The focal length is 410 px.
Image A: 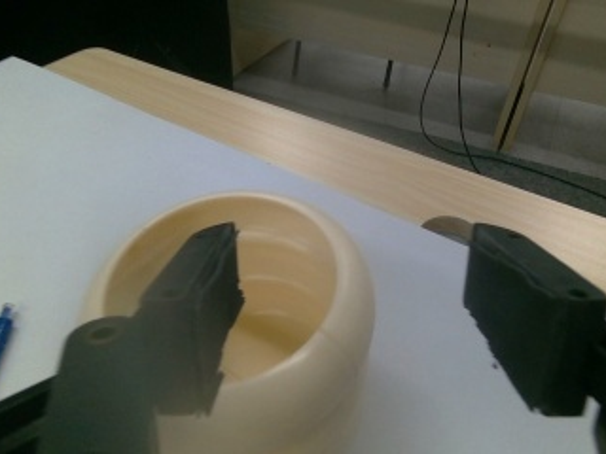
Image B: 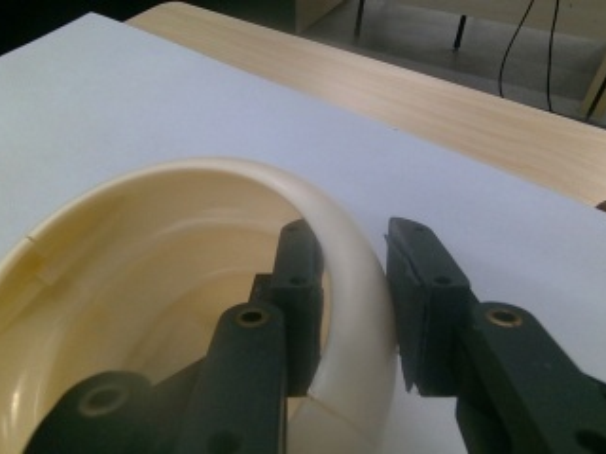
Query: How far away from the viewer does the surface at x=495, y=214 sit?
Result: 22.3 cm.
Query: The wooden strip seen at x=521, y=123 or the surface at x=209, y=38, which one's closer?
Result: The wooden strip seen at x=521, y=123.
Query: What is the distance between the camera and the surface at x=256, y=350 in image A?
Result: 21.5 cm.
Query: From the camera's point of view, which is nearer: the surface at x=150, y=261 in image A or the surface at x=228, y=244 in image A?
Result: The surface at x=228, y=244 in image A.
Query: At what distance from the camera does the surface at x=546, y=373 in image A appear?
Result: 7.1 cm.
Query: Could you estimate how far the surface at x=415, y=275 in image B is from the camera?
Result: 8.1 cm.
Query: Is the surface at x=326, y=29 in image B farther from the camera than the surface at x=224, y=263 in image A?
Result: Yes.
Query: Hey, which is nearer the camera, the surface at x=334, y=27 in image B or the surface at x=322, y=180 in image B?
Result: The surface at x=322, y=180 in image B.
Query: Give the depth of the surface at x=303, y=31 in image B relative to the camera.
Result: 172.8 cm.
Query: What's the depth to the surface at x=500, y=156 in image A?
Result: 134.8 cm.
